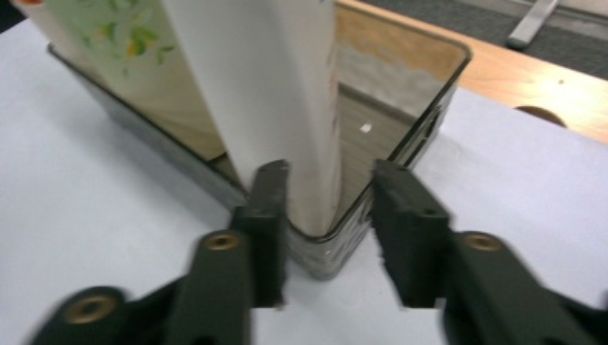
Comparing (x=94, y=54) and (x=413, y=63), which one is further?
(x=413, y=63)

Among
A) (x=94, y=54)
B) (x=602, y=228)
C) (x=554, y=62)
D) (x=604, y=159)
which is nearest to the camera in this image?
(x=94, y=54)

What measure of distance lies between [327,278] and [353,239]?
0.111 feet

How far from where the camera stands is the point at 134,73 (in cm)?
18.1

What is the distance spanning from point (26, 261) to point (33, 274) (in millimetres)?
14

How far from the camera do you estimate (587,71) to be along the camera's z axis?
1.085m

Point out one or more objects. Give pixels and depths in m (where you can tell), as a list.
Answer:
- white bottle (268,82)
- tray (405,148): 0.171 m

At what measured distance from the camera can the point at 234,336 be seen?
0.048 m

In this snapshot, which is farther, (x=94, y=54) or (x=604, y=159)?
(x=604, y=159)

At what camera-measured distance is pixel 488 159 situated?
0.241m

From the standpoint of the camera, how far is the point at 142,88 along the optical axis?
19.0 centimetres

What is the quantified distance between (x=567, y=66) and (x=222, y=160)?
1.307m

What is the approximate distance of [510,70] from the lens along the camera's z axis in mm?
310

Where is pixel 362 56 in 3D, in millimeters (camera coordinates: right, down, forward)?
(45, -90, 257)

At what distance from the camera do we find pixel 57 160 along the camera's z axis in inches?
11.24

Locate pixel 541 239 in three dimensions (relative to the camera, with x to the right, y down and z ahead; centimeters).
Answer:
(14.8, 4.2, 20.9)

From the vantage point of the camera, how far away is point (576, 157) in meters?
0.235

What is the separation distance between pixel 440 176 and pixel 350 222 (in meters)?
0.115
